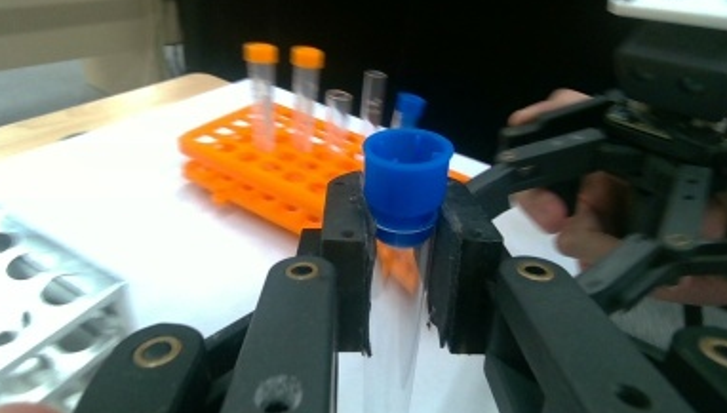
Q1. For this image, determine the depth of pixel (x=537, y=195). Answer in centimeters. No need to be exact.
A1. 21 cm.

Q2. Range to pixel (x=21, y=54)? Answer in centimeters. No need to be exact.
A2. 128 cm.

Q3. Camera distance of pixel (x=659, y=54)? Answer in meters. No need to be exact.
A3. 0.18 m.

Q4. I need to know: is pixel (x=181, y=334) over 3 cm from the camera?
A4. Yep.

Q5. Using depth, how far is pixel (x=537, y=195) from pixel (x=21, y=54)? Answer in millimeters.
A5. 1670 mm.

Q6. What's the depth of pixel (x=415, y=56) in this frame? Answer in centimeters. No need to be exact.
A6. 110 cm.

